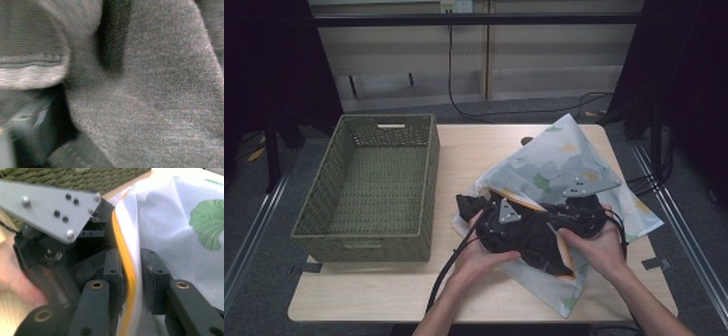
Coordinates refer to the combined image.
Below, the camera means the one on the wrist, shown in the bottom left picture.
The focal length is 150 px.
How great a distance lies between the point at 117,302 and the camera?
75 mm

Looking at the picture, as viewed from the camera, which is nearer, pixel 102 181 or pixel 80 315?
pixel 80 315

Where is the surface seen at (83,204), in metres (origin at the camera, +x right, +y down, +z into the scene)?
(-0.024, -0.040, 0.127)

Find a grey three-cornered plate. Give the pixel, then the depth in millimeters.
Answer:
[38, 207], 106 millimeters

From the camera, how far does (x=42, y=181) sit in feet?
0.875

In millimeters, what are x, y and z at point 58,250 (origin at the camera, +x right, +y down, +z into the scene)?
(-49, -1, 142)

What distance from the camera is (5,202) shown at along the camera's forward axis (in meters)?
0.096

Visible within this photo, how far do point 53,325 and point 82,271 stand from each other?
10.1 cm

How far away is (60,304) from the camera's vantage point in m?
0.141

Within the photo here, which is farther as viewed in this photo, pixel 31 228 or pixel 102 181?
pixel 102 181

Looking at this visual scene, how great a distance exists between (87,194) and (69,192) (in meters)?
0.018

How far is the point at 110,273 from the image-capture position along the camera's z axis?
7.3 cm

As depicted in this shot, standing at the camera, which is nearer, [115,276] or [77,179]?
[115,276]

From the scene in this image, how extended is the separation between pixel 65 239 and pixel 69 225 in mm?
11

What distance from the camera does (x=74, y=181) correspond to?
30.3 centimetres

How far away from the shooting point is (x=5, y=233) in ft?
1.034

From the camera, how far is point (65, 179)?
0.290m
